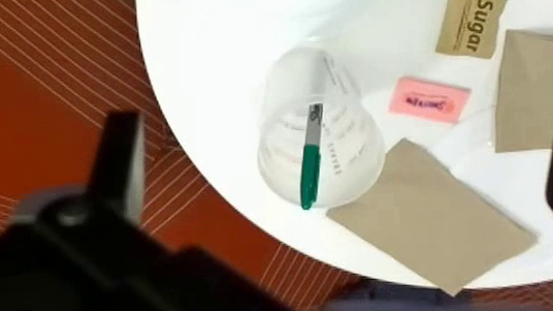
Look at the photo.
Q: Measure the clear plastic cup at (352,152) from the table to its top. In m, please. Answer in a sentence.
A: I'd say 0.091 m.
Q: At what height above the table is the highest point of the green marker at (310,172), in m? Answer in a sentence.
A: It reaches 0.120 m.
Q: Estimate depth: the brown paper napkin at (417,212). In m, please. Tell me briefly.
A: Estimated at 0.697 m.
